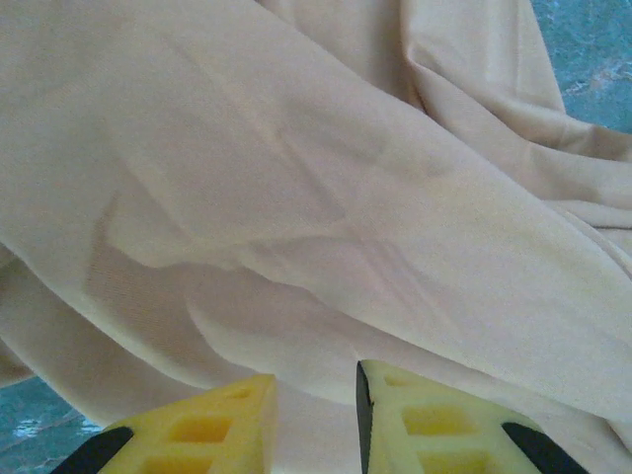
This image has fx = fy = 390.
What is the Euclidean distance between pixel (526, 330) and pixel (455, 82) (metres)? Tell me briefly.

I get 0.098 m.

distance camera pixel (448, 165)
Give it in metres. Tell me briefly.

The depth is 0.122 m.

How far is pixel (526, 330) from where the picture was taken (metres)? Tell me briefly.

It's 0.149 m away.

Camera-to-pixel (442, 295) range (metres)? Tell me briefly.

It's about 0.138 m away.

